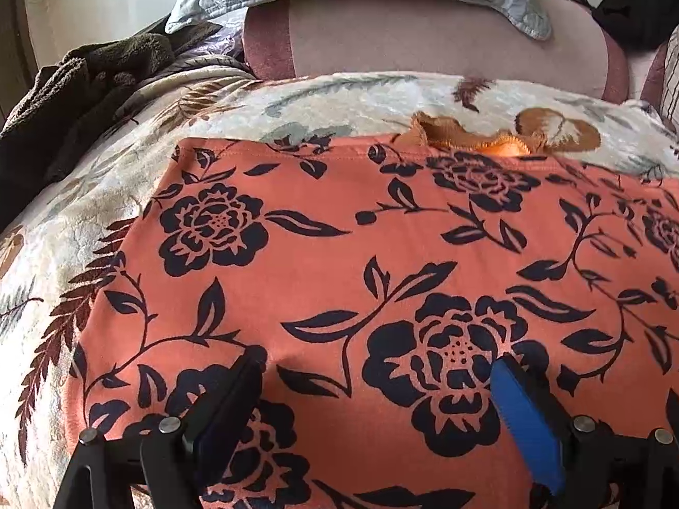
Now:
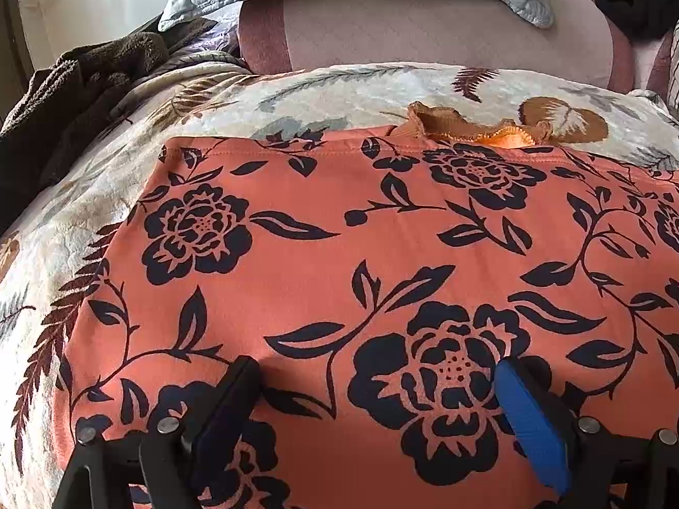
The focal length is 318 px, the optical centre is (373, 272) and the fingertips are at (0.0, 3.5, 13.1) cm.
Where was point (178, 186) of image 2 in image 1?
[192, 184]
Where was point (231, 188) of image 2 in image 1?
[245, 188]
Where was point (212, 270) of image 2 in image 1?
[230, 263]
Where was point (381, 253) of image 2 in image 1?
[390, 250]
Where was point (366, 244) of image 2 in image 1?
[376, 242]
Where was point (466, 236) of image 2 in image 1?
[466, 235]
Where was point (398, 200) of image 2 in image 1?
[404, 202]
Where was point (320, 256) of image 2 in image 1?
[333, 251]
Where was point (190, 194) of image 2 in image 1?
[204, 193]
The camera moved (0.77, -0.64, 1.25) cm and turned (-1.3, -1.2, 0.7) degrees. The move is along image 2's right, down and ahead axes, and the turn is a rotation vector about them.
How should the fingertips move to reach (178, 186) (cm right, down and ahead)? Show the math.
In image 1: (192, 184)
Lens distortion: too large to triangulate
Depth ~ 18.0 cm
Right of the camera ~ -13.2 cm
Down from the camera ~ -5.9 cm
Offset = (right, down, depth) - fingertips = (-13.2, -5.9, 18.0) - (0.0, 3.5, 13.1) = (-13.2, -9.4, 4.9) cm
Between the fingers? no
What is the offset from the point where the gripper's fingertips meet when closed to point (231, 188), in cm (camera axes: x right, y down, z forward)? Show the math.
In image 1: (245, 188)
Lens distortion: too large to triangulate
Depth ~ 17.6 cm
Right of the camera ~ -8.7 cm
Down from the camera ~ -5.2 cm
Offset = (right, down, depth) - fingertips = (-8.7, -5.2, 17.6) - (0.0, 3.5, 13.1) = (-8.7, -8.7, 4.5) cm
Between the fingers? no
